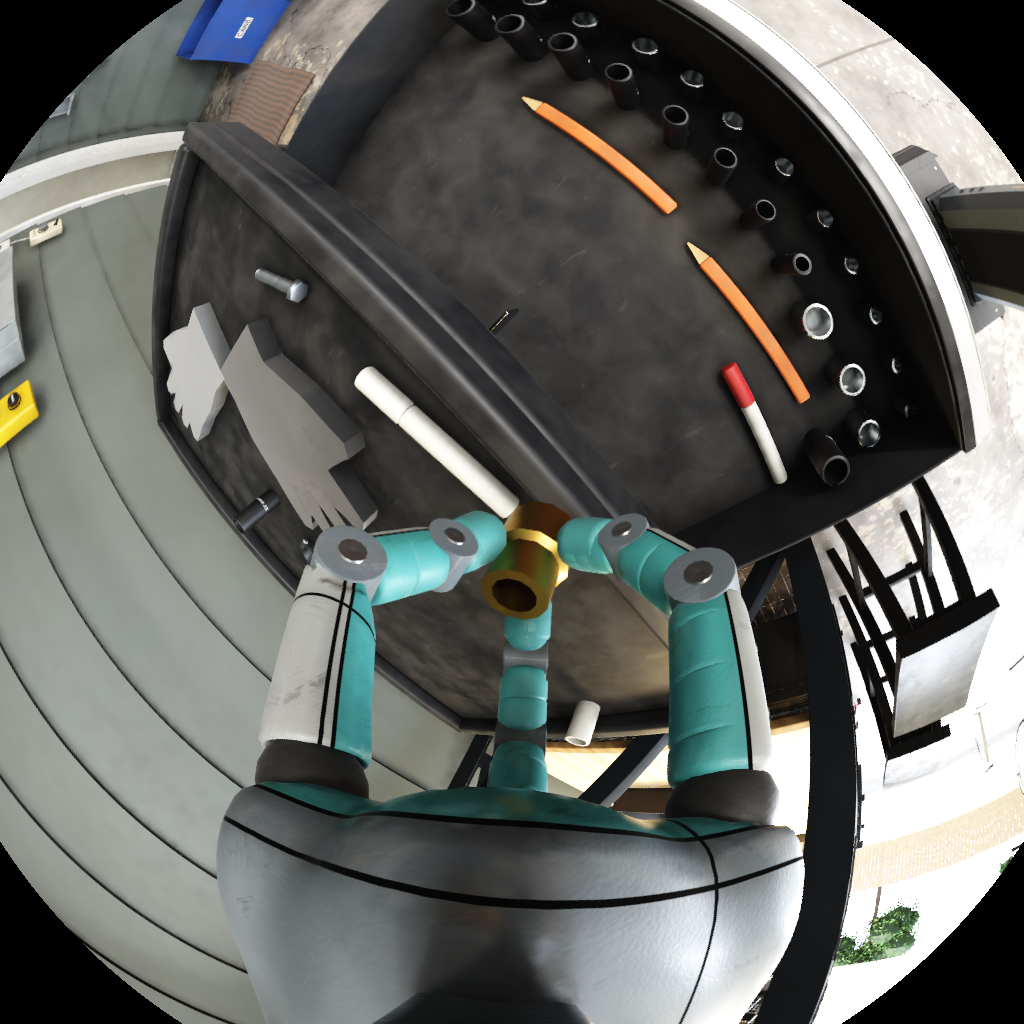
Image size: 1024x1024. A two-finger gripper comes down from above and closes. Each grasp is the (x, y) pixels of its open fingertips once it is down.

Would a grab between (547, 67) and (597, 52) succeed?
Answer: Yes

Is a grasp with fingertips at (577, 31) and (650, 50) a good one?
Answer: No

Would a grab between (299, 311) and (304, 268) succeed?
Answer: Yes

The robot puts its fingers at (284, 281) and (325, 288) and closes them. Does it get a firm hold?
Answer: Yes

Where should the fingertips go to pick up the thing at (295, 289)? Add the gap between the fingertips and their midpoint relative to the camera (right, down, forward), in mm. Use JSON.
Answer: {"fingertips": [[303, 270], [303, 310]], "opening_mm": 30, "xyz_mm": [-143, -152, 191]}

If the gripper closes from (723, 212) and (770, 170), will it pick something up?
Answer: No

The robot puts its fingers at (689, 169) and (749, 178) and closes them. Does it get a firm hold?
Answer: Yes

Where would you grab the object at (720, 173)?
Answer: [[695, 157], [743, 182]]

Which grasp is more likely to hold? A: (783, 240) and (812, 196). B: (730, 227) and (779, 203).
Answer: B

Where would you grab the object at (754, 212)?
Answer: [[739, 196], [771, 236]]

